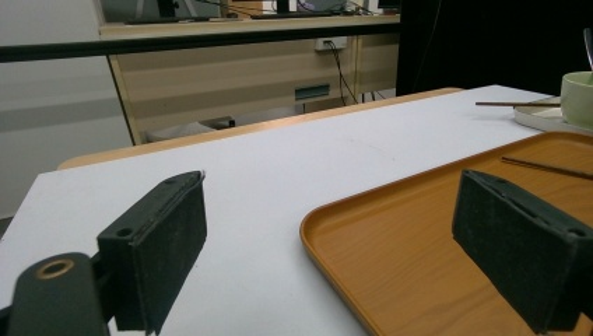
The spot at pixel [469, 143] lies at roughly 37 centimeters from the camera.
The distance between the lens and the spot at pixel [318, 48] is 149 centimeters.
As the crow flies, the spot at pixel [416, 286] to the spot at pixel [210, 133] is 38 centimeters.
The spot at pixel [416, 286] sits 18 centimeters from the camera.
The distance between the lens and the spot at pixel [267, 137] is 41 centimeters.
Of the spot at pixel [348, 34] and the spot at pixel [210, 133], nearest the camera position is the spot at pixel [210, 133].
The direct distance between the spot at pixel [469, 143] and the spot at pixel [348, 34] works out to 101 centimeters.
